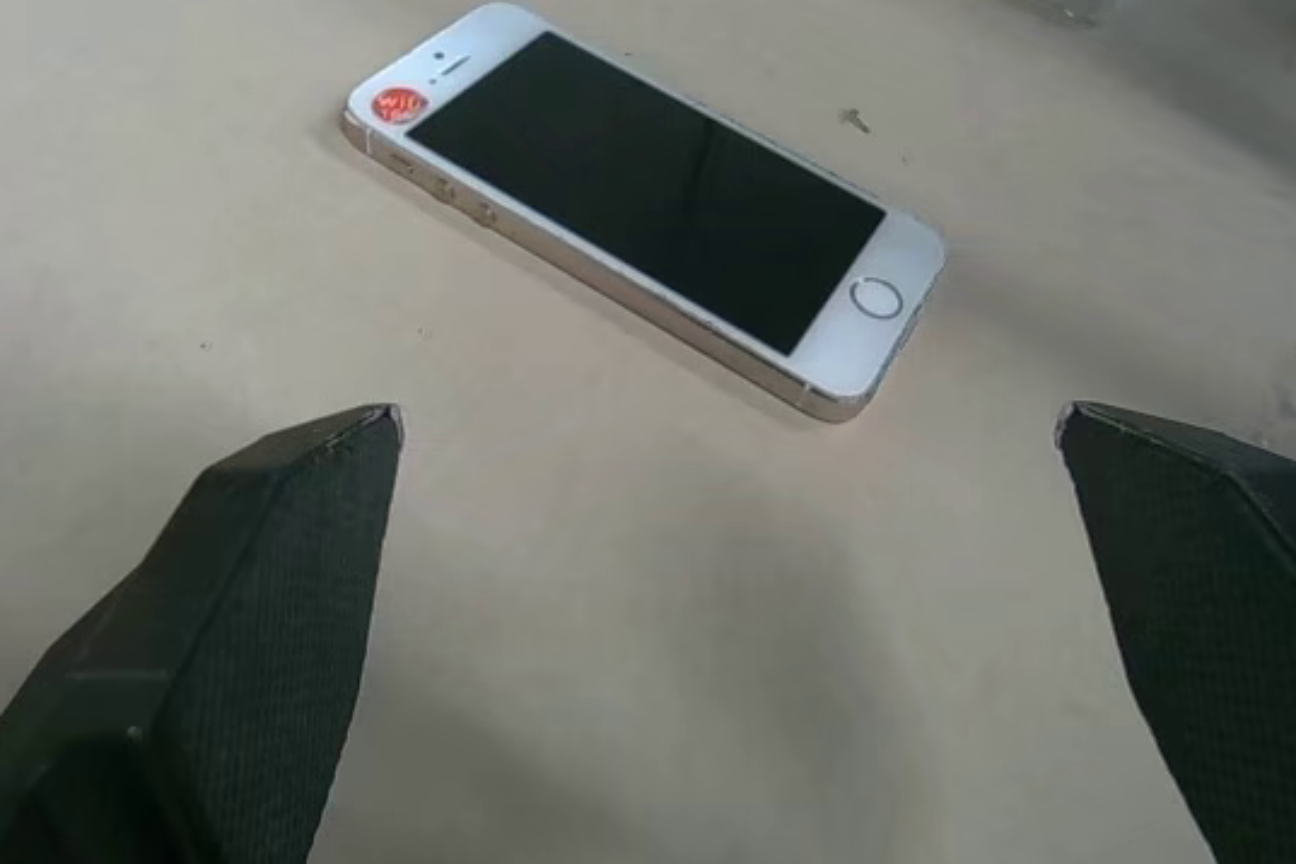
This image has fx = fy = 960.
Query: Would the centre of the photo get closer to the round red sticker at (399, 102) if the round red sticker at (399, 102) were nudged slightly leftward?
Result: no
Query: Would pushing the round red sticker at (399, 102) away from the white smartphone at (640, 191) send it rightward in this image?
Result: no
